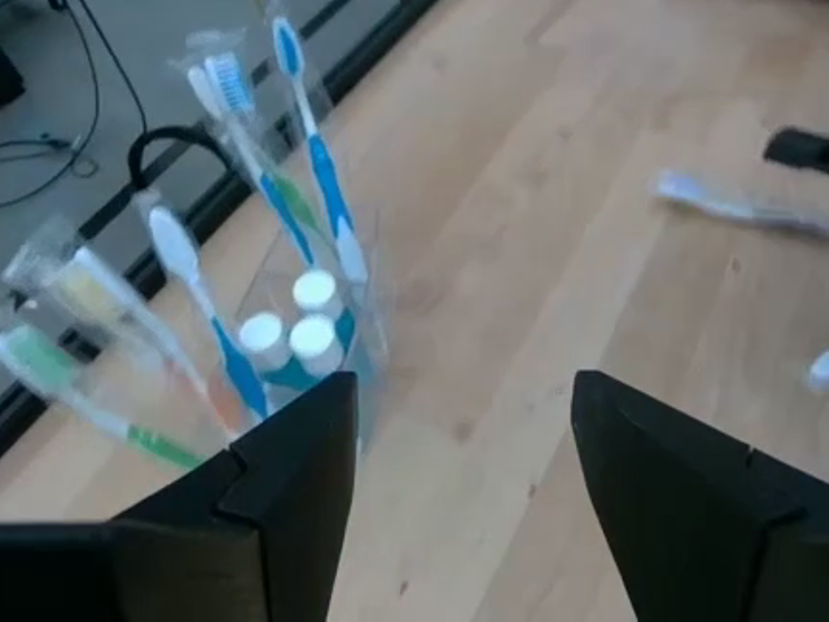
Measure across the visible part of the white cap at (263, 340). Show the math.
Physical size ≈ 2.9 cm
Endpoints: (257, 315), (271, 371)
Size in the image = √((271 - 257)² + (371 - 315)²) = 58 px
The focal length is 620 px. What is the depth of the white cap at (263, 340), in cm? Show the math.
Depth = focal length · physical size / size in the image = 620 · 2.9 / 58 = 31.0 cm
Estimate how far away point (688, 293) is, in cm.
39.9
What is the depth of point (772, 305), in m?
0.386
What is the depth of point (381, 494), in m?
0.347
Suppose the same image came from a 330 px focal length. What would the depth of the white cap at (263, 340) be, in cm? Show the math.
Depth = focal length · physical size / size in the image = 330 · 2.9 / 58 = 16.5 cm
